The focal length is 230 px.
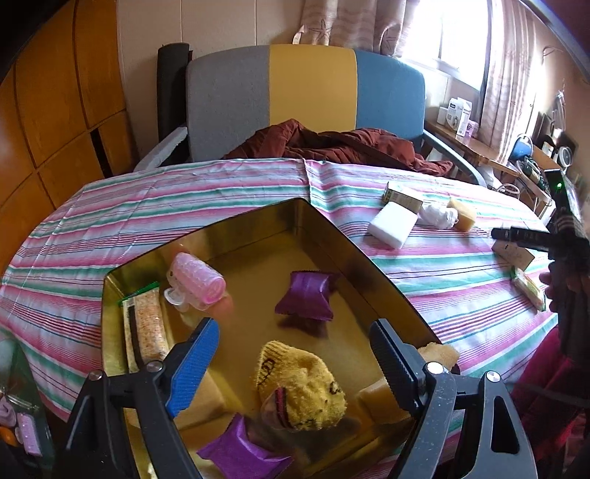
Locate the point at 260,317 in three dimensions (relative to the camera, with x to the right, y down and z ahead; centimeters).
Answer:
(-3.6, 6.4, 23.5)

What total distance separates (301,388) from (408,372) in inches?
3.35

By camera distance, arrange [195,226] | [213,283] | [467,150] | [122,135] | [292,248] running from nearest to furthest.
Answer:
[213,283] < [292,248] < [195,226] < [467,150] < [122,135]

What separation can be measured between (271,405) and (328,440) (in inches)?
2.96

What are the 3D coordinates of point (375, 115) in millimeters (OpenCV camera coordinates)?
(369, -640, 826)

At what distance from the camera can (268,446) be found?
14.6cm

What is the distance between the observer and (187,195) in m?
0.394

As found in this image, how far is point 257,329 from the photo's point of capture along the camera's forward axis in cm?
22.5

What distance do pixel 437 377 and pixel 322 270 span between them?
0.714 ft

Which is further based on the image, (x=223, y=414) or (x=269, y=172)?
(x=269, y=172)

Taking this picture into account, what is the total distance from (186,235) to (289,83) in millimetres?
868

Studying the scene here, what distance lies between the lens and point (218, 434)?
15.0 centimetres

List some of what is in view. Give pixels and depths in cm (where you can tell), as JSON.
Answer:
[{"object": "green wrapped bar", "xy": [527, 287]}, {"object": "gold tin tray", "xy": [332, 228], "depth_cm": 25.3}, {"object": "yellow knit sock", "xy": [302, 390], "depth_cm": 13.2}, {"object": "pink hair roller", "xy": [197, 280], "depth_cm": 22.4}, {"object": "snack bar", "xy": [145, 324], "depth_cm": 19.8}]

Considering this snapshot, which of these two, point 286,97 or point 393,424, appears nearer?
point 393,424

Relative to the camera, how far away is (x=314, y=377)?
13.8 centimetres

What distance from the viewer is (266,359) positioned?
169 millimetres

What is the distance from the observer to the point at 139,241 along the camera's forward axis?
1.022 ft

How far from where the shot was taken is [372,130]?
605mm
